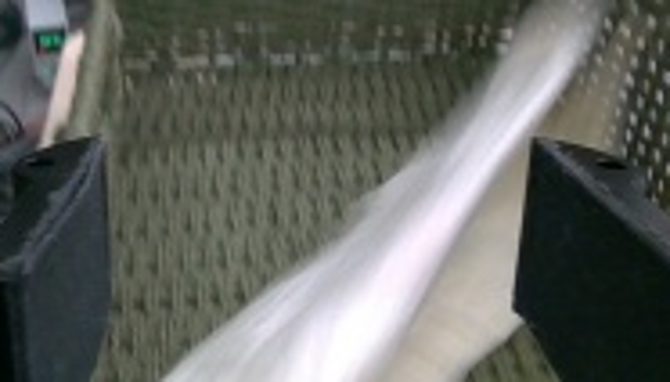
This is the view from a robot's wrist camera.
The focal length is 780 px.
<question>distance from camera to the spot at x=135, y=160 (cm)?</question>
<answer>40.1 cm</answer>
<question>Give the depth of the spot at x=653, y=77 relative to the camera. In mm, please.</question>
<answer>371 mm</answer>
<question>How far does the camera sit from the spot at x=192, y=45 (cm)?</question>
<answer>46.3 cm</answer>
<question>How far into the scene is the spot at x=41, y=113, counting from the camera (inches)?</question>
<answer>61.8 in</answer>
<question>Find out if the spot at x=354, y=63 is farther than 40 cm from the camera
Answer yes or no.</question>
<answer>yes</answer>
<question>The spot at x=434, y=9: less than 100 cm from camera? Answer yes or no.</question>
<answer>yes</answer>
